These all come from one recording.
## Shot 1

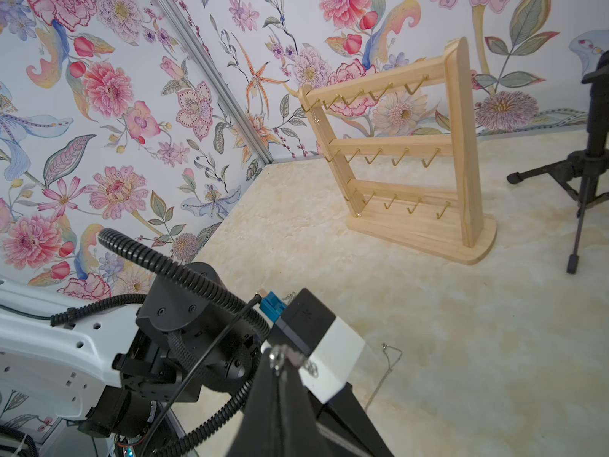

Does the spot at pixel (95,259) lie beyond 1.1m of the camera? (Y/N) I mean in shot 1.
N.
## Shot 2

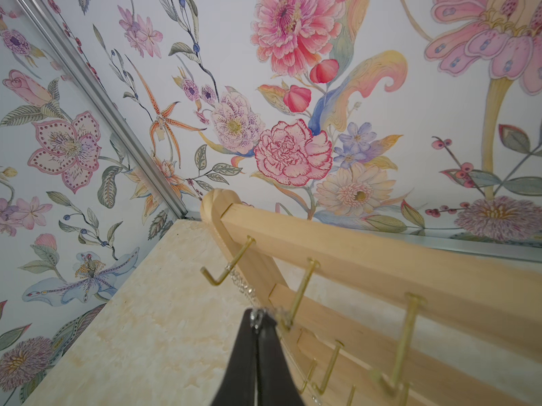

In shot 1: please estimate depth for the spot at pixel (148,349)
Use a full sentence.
The distance between the lens and the spot at pixel (148,349) is 0.223m.
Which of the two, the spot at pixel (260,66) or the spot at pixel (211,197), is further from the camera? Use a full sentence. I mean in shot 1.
Comparing the spot at pixel (260,66) with the spot at pixel (211,197), the object at greater depth is the spot at pixel (211,197).
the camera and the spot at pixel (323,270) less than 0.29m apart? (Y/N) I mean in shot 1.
N.
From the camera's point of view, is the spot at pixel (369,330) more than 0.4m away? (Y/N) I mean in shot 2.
N.
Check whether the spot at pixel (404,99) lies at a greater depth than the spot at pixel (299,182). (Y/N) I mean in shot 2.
N.
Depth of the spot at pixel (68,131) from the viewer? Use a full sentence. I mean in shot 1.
Looking through the camera, the spot at pixel (68,131) is about 0.574m away.
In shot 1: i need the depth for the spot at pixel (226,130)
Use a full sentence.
The spot at pixel (226,130) appears at a camera distance of 0.902m.
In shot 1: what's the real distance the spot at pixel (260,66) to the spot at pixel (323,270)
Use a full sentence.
The distance separating the spot at pixel (260,66) and the spot at pixel (323,270) is roughly 0.585m.
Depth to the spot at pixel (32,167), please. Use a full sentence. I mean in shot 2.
The spot at pixel (32,167) has a depth from the camera of 0.442m.
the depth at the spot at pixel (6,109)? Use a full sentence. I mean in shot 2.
The spot at pixel (6,109) is at a depth of 0.404m.
